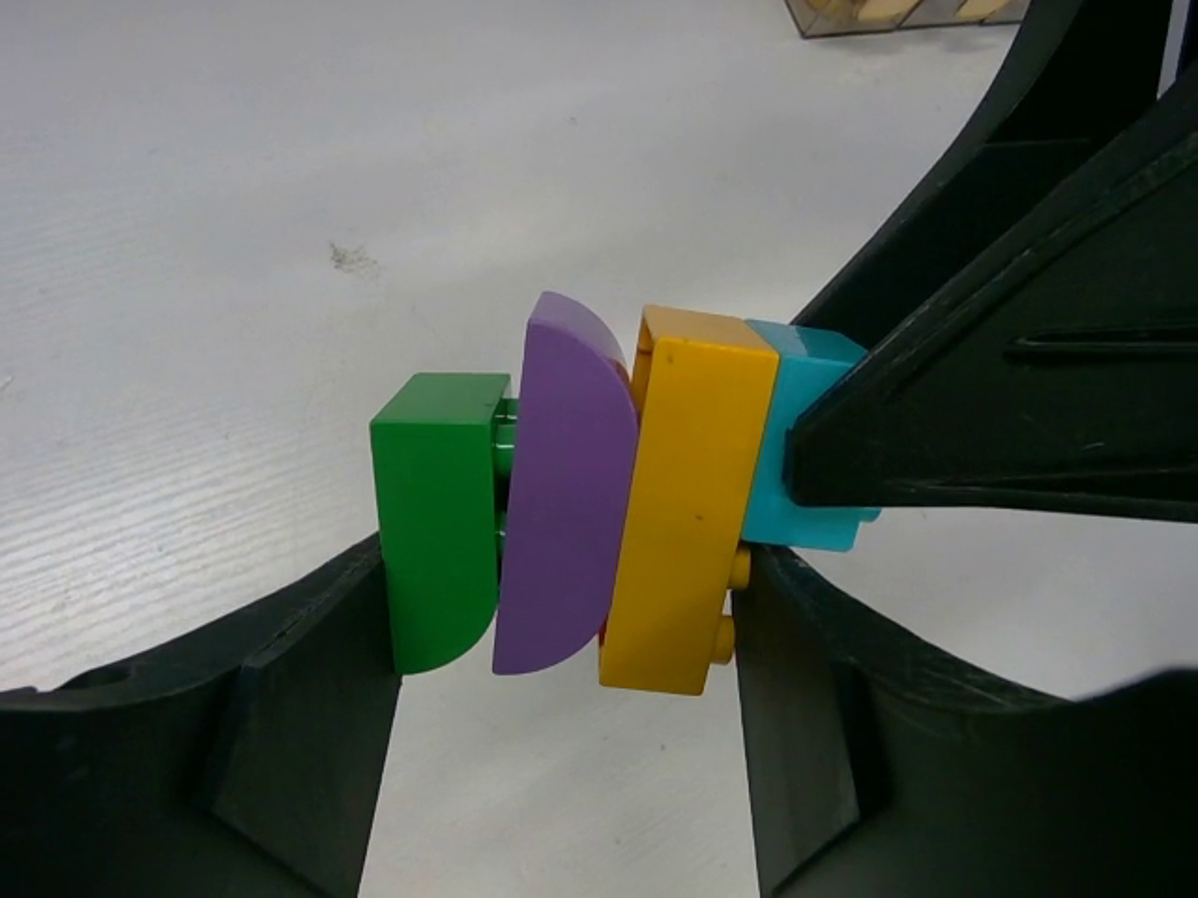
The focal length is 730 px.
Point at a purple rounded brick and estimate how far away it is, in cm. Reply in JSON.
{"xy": [575, 425], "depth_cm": 11.1}
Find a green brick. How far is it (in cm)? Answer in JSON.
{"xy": [438, 494], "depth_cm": 11.5}
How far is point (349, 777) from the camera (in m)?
0.109
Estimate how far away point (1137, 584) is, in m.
0.408
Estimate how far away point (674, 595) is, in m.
0.121
